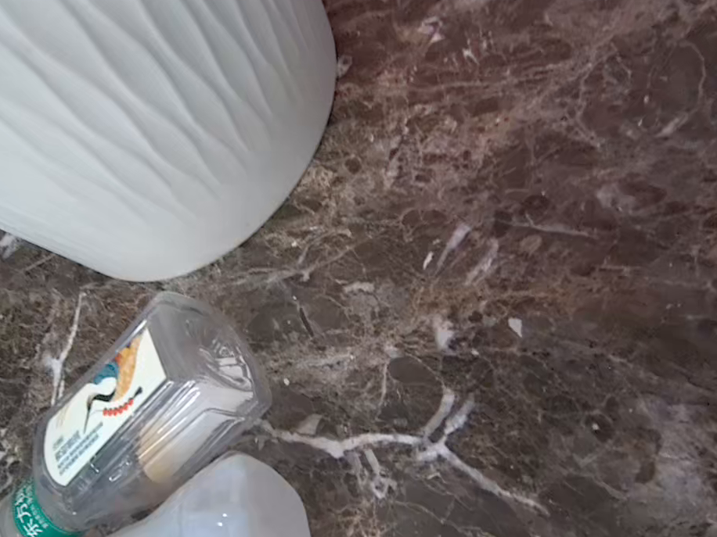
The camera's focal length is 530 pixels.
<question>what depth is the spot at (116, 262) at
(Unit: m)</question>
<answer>0.275 m</answer>
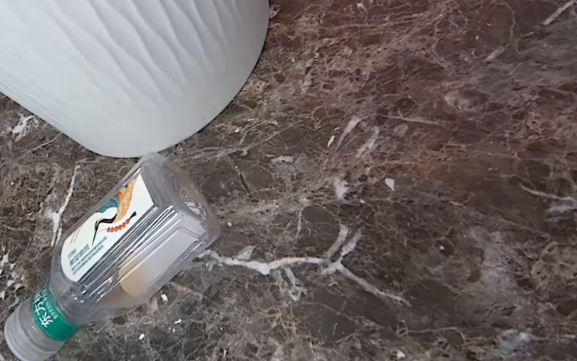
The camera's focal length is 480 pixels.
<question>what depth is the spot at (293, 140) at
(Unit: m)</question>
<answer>0.349 m</answer>
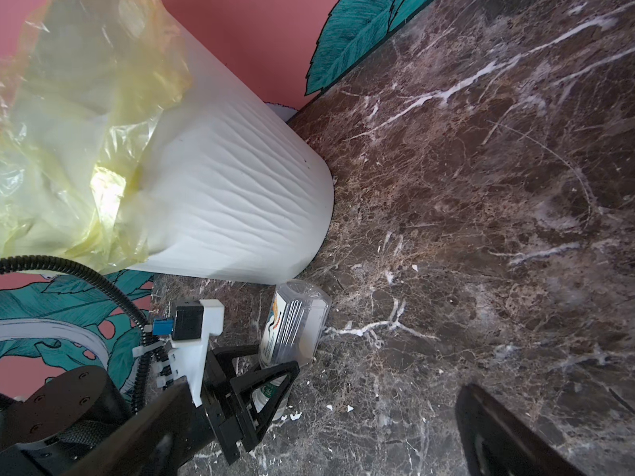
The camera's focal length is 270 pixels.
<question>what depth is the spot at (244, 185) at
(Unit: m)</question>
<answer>0.268 m</answer>
